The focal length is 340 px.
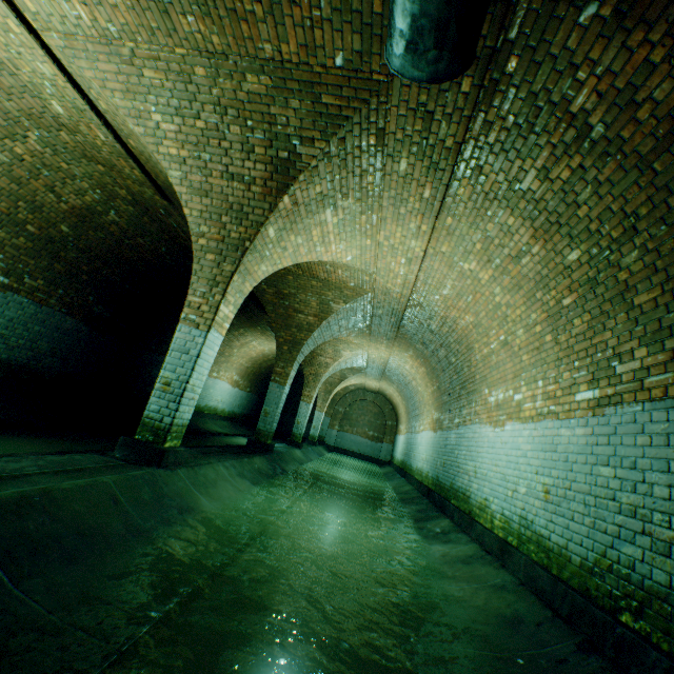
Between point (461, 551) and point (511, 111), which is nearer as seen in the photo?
point (511, 111)

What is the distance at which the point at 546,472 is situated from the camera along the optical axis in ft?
13.0

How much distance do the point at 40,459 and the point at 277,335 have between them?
261 inches

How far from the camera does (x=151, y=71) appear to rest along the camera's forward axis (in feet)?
12.9

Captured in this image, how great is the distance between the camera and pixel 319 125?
3881mm

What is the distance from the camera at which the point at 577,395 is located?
144 inches

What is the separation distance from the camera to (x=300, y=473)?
9297 millimetres

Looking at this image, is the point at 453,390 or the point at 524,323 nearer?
the point at 524,323

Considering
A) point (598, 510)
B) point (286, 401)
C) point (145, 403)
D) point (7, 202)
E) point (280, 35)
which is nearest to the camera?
point (598, 510)

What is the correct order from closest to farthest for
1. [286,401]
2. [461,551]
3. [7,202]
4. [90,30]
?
[90,30] < [461,551] < [7,202] < [286,401]

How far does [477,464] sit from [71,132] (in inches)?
348

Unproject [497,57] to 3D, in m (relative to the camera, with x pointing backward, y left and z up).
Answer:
(-2.92, -1.39, 2.42)

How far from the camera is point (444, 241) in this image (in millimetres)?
5465

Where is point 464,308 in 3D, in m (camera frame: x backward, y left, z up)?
(-6.55, -2.49, 0.56)

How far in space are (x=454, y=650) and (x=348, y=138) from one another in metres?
5.01

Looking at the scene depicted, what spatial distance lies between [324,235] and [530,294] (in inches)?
128

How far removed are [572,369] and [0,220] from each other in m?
9.40

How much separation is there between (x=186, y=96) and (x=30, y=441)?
582 centimetres

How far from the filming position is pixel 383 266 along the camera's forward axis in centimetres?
665

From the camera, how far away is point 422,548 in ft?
16.8

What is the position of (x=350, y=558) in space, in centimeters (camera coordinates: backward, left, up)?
(-434, -17, -286)

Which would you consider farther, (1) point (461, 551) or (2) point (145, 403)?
(2) point (145, 403)

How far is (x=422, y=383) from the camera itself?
1239 cm
